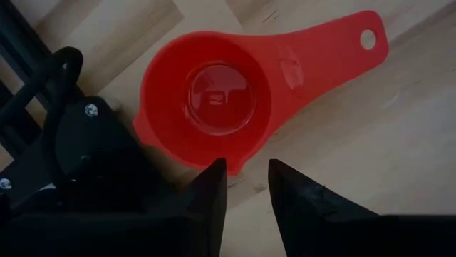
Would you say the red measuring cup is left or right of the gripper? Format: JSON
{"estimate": "left"}
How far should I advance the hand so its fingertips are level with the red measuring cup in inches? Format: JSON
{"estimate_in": 2.6}
